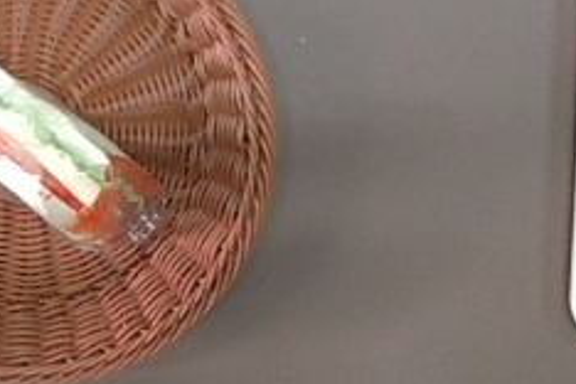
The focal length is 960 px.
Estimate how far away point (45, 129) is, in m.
0.499
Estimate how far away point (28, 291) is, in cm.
60.1
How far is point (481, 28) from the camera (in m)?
0.591
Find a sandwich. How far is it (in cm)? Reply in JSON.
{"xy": [43, 148], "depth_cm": 49.3}
